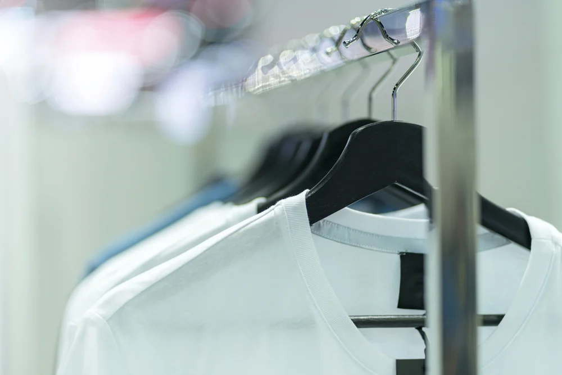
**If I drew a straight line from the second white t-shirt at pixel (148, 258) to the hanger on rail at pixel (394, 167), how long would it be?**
roughly 0.238 m

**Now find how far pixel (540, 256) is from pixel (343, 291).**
roughly 0.164 m

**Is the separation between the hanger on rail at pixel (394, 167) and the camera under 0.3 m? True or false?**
false

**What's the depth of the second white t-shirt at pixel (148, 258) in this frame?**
roughly 0.736 m

